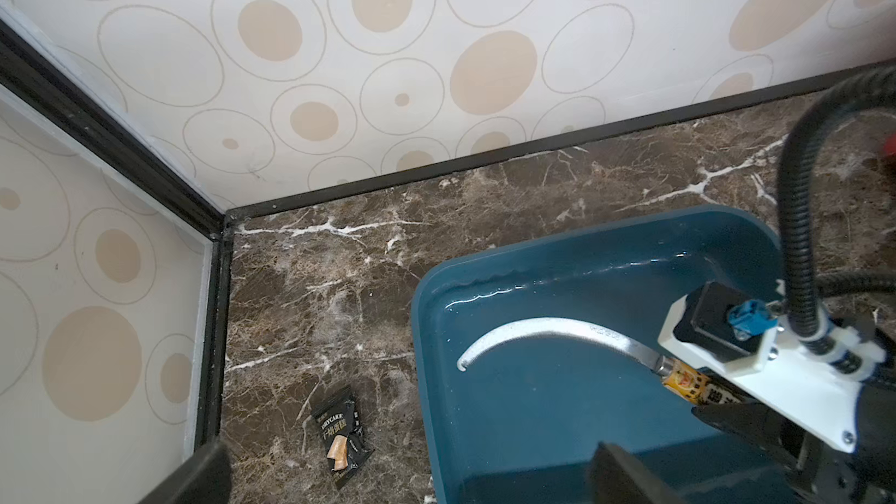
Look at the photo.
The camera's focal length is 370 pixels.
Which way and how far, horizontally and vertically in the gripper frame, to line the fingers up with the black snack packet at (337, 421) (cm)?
Left: 7.7 centimetres and down: 22.8 centimetres.
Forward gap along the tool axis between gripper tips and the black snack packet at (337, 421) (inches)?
Approximately 8.1 inches.
